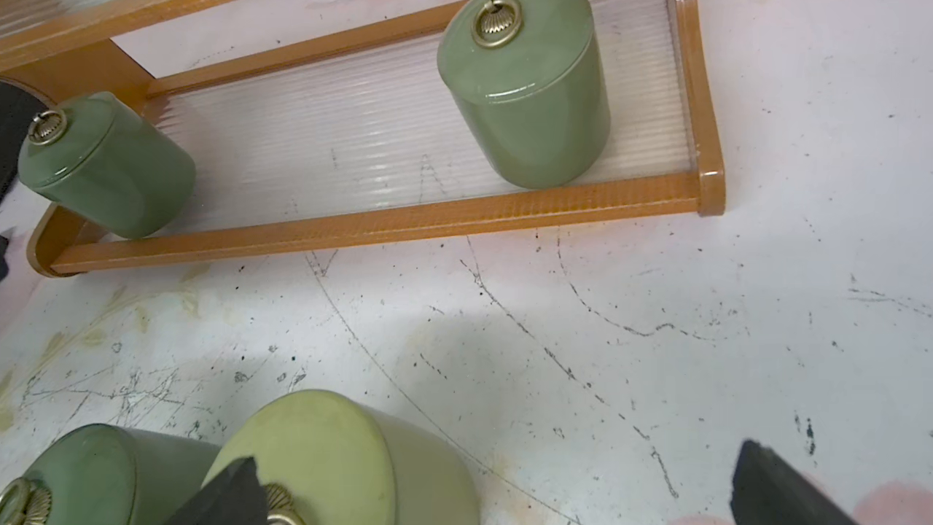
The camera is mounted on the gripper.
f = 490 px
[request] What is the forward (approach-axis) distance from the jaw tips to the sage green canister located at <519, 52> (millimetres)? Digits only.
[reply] 150
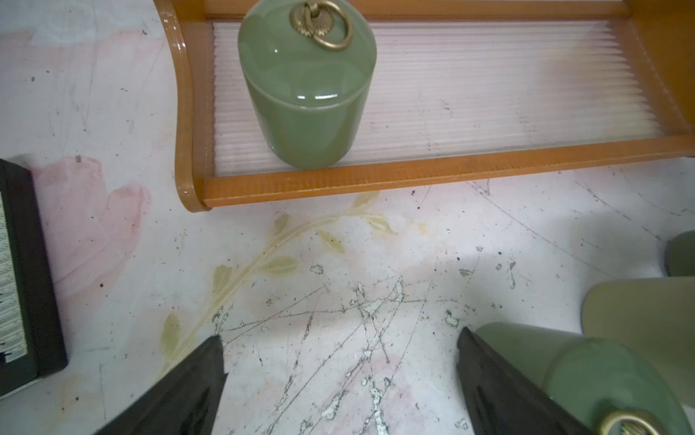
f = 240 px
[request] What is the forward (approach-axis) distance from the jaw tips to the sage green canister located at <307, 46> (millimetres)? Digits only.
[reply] 76
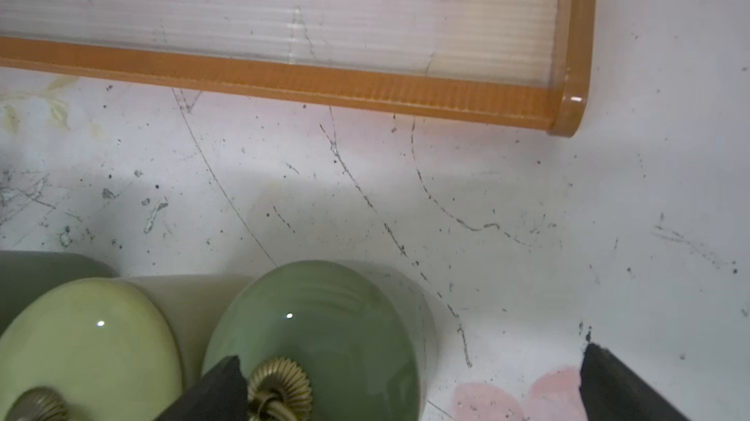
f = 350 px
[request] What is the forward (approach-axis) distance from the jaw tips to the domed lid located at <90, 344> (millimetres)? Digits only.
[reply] 14
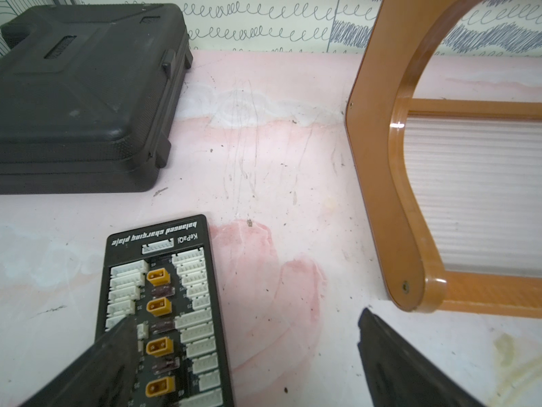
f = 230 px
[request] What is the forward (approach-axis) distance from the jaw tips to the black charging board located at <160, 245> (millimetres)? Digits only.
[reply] 59
